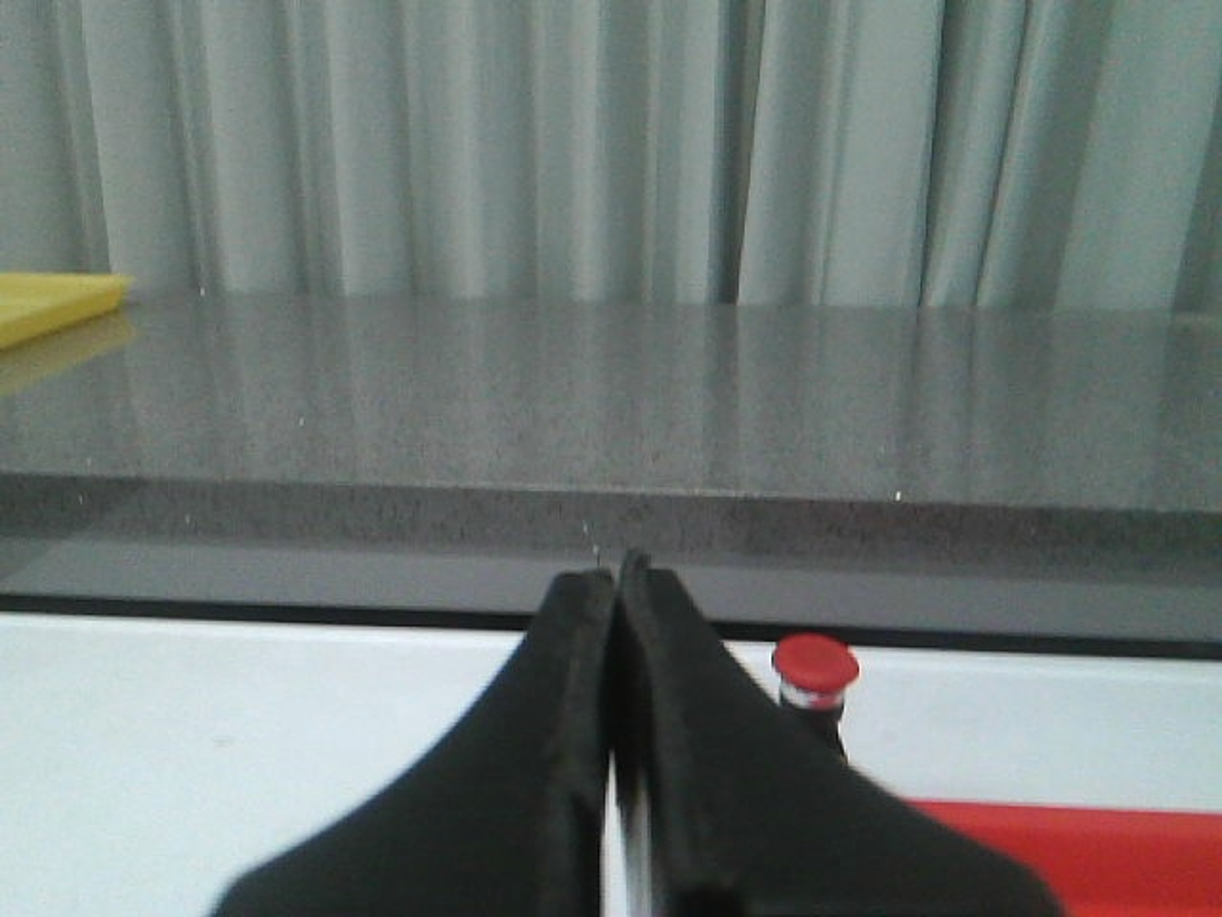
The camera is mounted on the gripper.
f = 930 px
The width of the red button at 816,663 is 36mm.
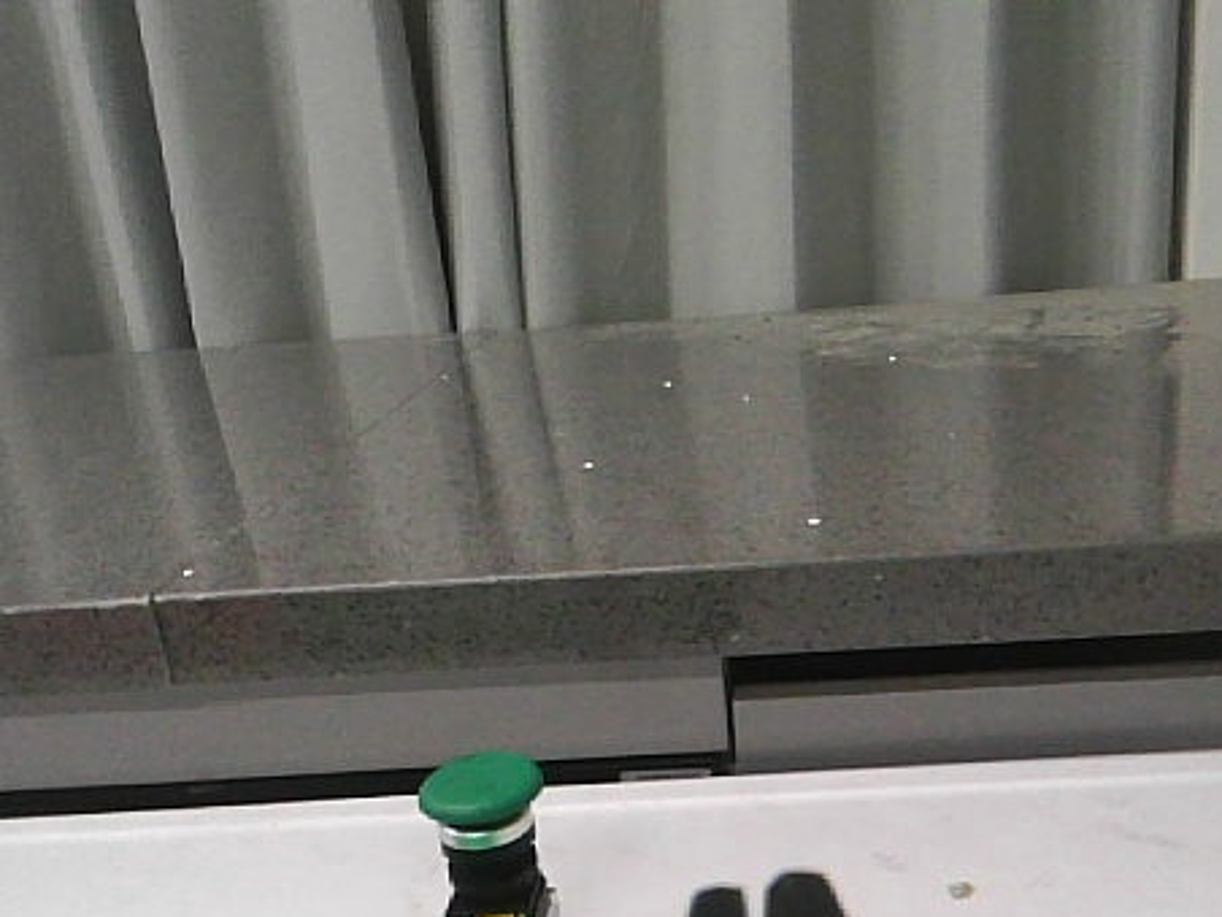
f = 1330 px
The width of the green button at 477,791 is 37mm.
